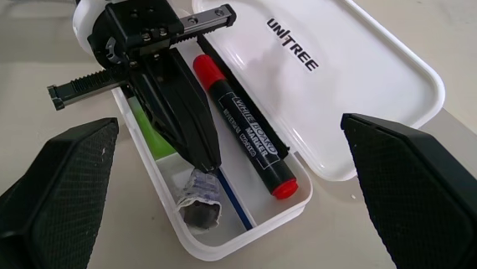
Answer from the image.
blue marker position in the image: not in view
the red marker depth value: 22 cm
